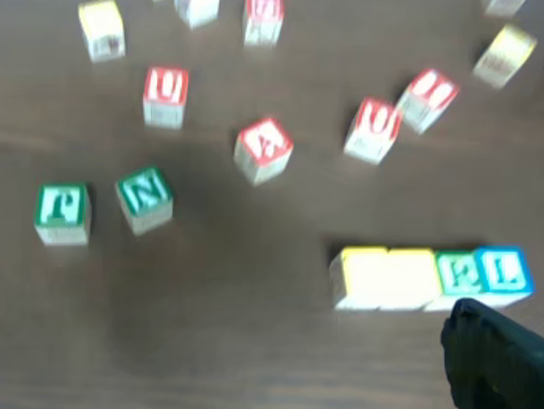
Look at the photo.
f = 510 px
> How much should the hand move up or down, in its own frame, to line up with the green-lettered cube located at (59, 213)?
It's 103 millimeters down in the gripper's frame.
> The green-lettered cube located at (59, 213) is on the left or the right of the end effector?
Left, as far as I can tell.
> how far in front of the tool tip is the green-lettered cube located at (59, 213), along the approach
Still 196 millimeters.
